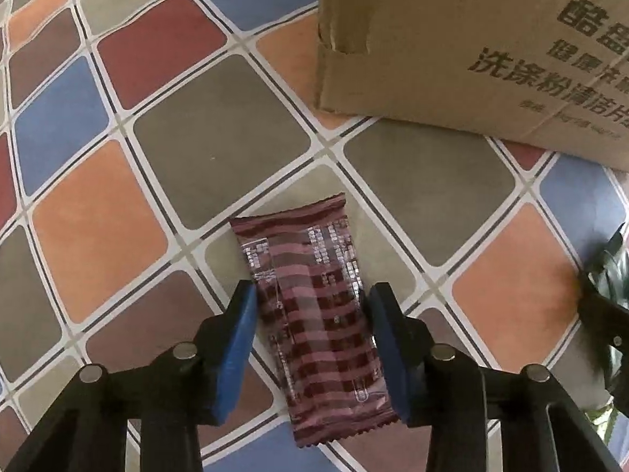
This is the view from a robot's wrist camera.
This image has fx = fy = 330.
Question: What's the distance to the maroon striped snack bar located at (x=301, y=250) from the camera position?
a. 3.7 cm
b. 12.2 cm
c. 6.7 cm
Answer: b

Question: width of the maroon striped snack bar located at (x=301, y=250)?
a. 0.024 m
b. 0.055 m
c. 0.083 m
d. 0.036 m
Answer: d

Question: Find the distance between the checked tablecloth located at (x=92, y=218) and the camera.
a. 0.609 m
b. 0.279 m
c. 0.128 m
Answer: c

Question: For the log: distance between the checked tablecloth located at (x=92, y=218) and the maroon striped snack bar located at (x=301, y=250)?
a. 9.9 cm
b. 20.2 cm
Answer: a

